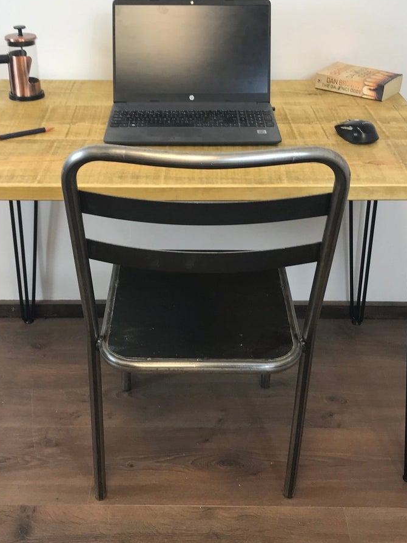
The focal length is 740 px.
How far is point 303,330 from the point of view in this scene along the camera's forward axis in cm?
147

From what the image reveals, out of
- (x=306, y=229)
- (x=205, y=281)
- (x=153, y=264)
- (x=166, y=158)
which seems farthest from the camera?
(x=306, y=229)

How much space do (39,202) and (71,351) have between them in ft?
1.41

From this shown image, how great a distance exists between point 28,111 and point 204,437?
88cm

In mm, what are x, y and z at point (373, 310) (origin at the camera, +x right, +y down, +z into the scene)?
(513, 119, 2258)

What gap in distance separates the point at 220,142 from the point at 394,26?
66 centimetres

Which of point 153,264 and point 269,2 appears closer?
point 153,264

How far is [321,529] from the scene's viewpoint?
1583 millimetres

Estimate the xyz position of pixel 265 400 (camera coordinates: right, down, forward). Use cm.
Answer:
(16, 33, 194)

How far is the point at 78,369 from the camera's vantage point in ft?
6.65

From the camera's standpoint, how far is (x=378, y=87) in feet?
5.77

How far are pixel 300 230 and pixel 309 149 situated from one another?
40.5 inches

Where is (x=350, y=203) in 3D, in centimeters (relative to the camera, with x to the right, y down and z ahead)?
(41, -19, 206)

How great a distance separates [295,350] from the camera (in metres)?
1.42

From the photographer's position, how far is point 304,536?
1.57m

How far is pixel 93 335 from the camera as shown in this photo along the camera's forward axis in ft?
4.66

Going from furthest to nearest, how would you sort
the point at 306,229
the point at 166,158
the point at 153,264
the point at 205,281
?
the point at 306,229 > the point at 205,281 > the point at 153,264 > the point at 166,158

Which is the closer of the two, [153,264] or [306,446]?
[153,264]

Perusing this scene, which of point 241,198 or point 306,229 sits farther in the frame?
point 306,229

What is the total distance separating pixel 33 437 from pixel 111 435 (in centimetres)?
19

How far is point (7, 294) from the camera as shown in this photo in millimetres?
2222

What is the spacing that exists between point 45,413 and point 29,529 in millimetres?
357

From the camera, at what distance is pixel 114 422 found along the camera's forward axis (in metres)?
1.86
